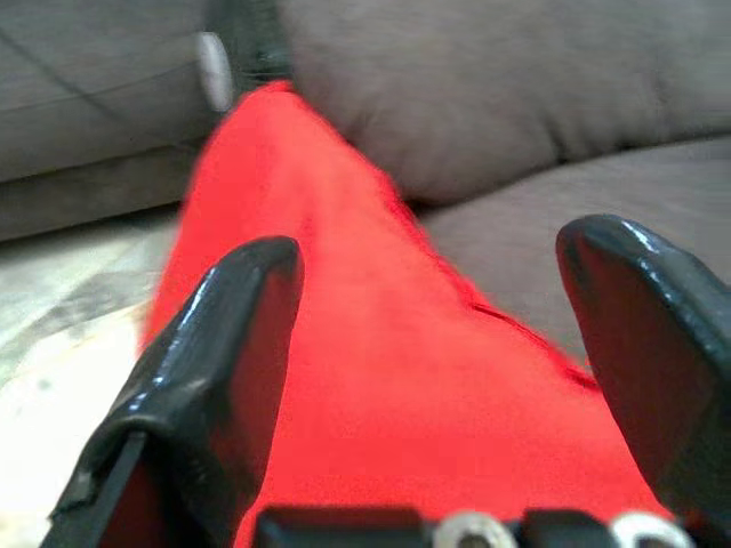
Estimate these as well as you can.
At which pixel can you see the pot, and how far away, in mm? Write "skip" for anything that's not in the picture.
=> skip
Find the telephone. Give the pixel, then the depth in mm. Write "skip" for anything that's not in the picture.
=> skip
